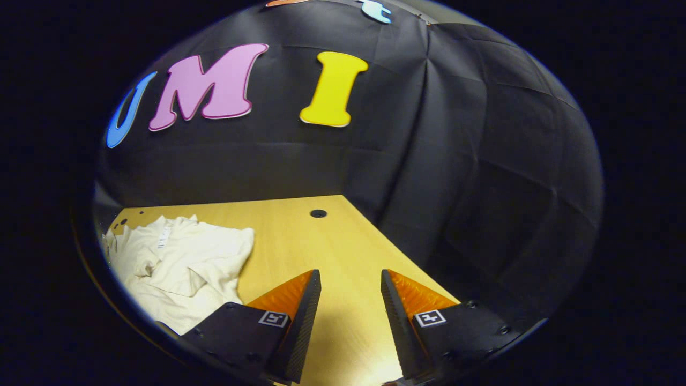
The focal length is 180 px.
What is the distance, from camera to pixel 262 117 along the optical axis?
40.0 cm

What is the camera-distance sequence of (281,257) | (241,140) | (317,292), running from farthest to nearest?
1. (241,140)
2. (281,257)
3. (317,292)

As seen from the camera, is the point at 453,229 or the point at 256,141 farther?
the point at 453,229

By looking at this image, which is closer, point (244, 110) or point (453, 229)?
point (244, 110)

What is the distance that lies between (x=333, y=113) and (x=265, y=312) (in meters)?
0.56

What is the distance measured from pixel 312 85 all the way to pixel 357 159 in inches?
13.39

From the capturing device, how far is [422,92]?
536 millimetres

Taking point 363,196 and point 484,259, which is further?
point 363,196

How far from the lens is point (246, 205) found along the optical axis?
0.51 meters

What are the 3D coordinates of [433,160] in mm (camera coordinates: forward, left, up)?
(572, -333, 160)

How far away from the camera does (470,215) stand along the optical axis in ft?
1.59

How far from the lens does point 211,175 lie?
1.397ft

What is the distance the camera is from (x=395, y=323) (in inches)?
2.81

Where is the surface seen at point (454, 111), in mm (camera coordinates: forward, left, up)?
(470, -409, 364)

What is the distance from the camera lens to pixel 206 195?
0.46 meters

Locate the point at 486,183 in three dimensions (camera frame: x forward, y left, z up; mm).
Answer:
(427, -471, 55)

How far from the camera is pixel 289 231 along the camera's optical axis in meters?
0.41

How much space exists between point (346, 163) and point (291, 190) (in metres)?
0.23

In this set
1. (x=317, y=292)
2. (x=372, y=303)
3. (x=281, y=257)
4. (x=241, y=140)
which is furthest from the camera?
(x=241, y=140)

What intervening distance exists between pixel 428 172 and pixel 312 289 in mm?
622

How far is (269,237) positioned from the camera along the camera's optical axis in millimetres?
378

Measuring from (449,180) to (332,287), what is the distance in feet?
1.79

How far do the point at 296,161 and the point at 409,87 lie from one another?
0.55 m
